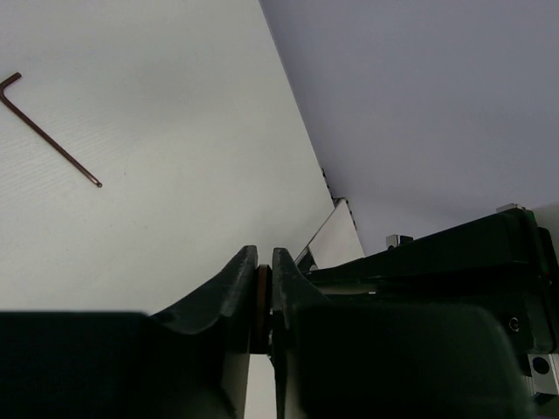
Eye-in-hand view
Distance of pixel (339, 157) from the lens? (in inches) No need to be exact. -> Roughly 29 inches.
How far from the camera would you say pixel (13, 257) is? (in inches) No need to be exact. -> Close to 12 inches.
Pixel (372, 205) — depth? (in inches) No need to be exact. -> Somewhere near 30 inches.
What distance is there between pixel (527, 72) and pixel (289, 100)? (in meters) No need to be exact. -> The distance is about 0.38 meters.
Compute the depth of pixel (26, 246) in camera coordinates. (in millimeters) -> Approximately 317 millimeters.
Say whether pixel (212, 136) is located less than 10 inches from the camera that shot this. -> no
